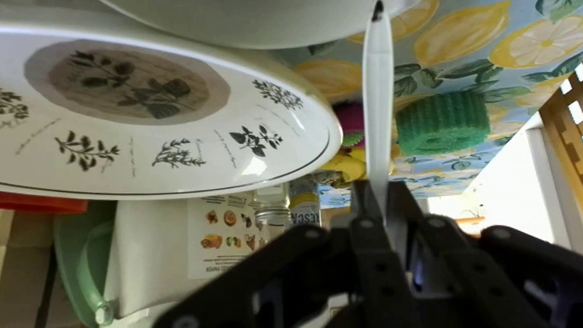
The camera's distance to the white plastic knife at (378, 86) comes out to 148 millimetres.
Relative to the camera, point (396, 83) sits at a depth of 351 millimetres.
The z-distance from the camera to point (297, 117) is 309 millimetres.
